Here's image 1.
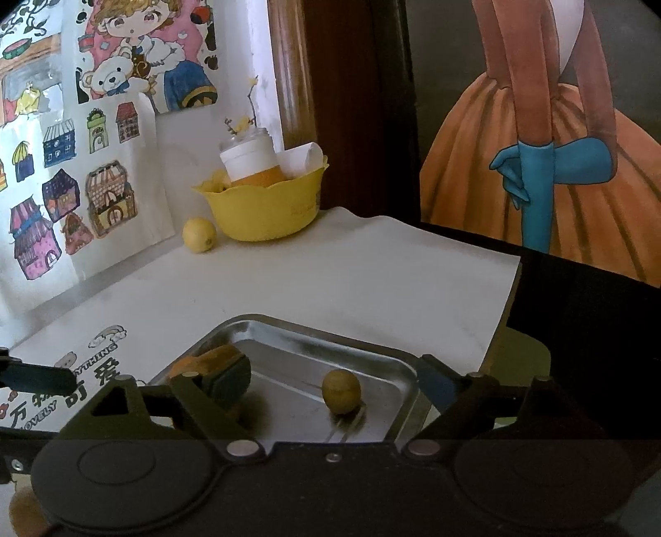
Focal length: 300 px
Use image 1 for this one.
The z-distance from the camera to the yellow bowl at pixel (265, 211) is 41 cm.
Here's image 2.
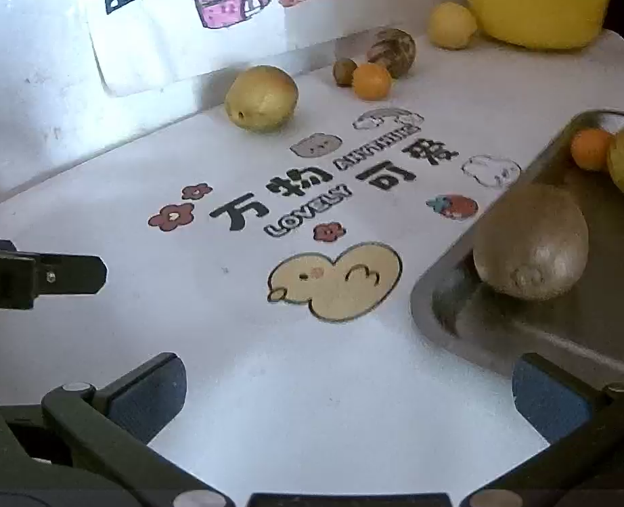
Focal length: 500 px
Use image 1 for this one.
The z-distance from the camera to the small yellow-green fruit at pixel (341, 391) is 19 cm.
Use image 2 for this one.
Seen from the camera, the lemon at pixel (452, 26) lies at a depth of 52 cm.
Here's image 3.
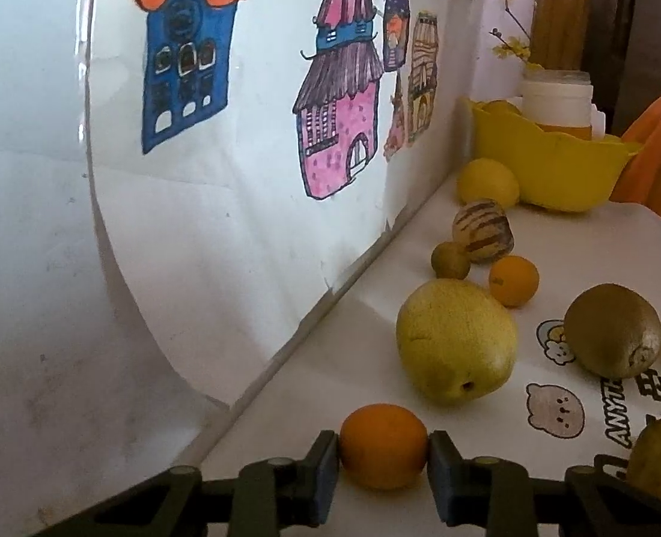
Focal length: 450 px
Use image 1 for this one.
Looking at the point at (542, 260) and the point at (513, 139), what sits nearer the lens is the point at (513, 139).
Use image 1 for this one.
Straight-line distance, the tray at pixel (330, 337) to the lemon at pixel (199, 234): 30 cm.
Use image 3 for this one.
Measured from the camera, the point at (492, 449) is 17 cm away.
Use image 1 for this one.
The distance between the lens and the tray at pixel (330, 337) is 24 cm.
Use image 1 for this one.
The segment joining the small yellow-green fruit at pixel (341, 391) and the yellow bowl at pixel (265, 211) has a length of 29 cm.
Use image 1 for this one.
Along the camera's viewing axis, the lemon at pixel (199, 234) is 44 cm out.
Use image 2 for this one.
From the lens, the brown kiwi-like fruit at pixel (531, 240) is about 21 cm away.
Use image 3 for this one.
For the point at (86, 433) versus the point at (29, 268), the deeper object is the point at (86, 433).
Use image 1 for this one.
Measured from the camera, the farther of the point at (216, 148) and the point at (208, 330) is the point at (216, 148).
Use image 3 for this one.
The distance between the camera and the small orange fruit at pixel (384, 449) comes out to 14 cm.
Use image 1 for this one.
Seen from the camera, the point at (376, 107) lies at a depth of 60 cm.
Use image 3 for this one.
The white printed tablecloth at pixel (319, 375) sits 21 cm from the camera.
